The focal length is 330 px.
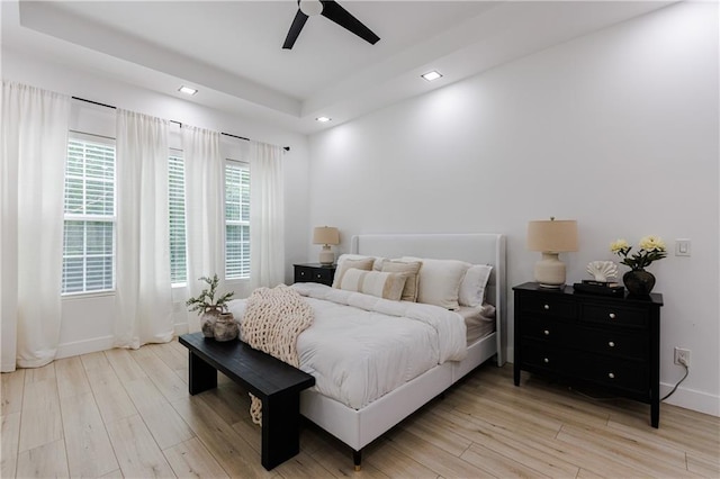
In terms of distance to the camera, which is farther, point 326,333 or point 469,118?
point 469,118

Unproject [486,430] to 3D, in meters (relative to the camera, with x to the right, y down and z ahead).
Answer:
(0.79, 1.20, 2.09)

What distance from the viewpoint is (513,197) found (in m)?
3.17

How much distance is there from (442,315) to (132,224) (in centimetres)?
332

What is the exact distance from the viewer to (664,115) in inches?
96.2

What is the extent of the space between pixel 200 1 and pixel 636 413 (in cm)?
445

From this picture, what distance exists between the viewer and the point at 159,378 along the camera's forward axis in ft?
9.22

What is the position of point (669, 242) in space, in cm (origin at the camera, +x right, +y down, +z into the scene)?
(224, 2, 241)

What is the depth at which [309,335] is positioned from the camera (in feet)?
6.78

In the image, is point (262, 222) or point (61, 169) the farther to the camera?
point (262, 222)

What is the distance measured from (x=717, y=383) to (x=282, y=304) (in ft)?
9.97

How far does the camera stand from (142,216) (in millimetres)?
3660

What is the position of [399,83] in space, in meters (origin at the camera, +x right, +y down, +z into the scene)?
(0.43, -1.67, 3.57)

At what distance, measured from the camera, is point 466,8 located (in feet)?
9.02

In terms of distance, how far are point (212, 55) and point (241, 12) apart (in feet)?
2.80

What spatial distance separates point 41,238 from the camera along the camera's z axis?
307 centimetres

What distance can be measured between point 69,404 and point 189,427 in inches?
40.8

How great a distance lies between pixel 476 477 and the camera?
1677mm

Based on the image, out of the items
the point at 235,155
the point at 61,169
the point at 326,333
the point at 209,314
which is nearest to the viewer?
the point at 326,333

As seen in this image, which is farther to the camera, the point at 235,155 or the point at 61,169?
the point at 235,155

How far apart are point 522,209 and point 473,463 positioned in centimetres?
220

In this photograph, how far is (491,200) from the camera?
131 inches

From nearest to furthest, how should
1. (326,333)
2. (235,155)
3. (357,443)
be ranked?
(357,443) < (326,333) < (235,155)
